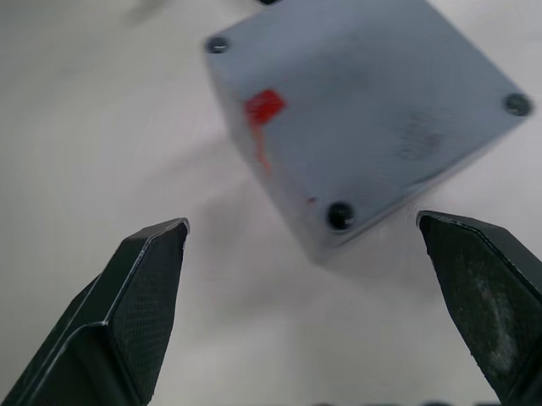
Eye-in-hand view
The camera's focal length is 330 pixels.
Prompt: i need the depth for the flat grey plastic lid at pixel (364,101)
Report lengths in inches. No need to be exact.
Response: 4 inches

Prompt: how far away is point (439,225) from the camera in this shot
Report lengths in inches. No need to be exact.
Response: 4 inches

Prompt: Estimate the true distance between point (305,342) and point (439,225). Report lengths in inches. No need to be exact.
Response: 3 inches

Prompt: What depth would a depth sensor at the camera report for point (480,259)? Report lengths in inches. No need to be exact.
Response: 3 inches

Prompt: From this vantage point, how far off is point (305,342)? Report lengths in inches. No need to be exact.
Response: 5 inches

Prompt: From where the camera sits, does point (494,281) lie nearer than point (416,116)?
Response: yes

